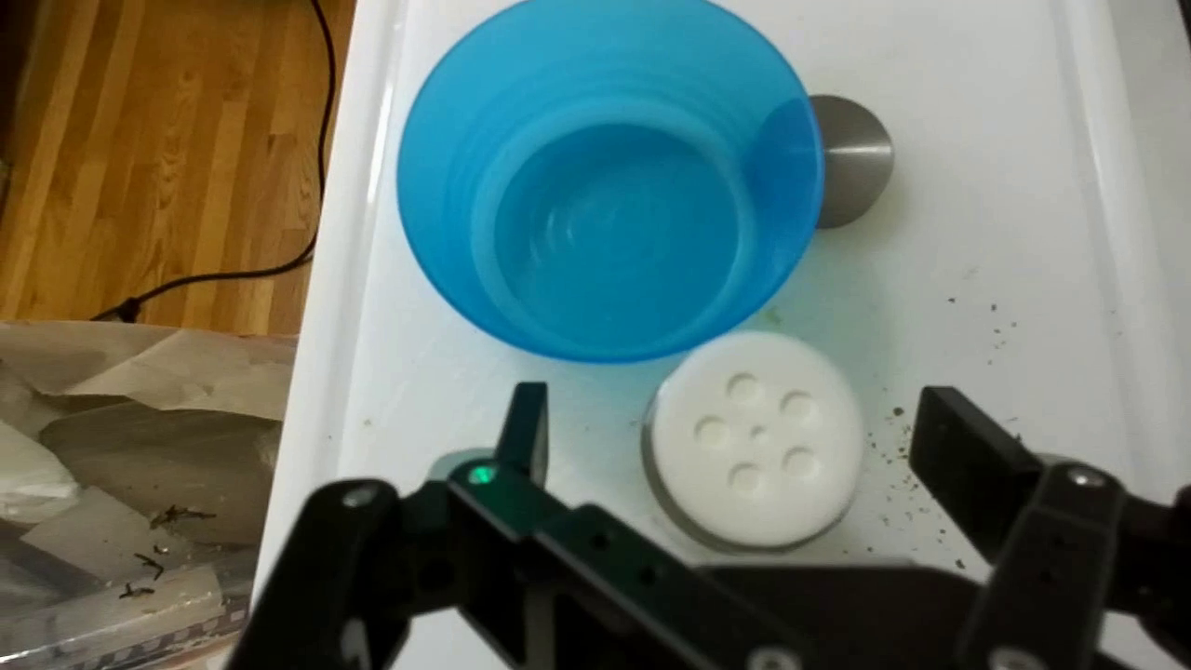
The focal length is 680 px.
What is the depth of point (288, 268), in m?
1.346
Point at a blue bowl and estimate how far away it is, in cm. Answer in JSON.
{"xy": [609, 161], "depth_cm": 23.8}
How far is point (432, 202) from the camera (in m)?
0.205
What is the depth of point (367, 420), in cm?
22.3
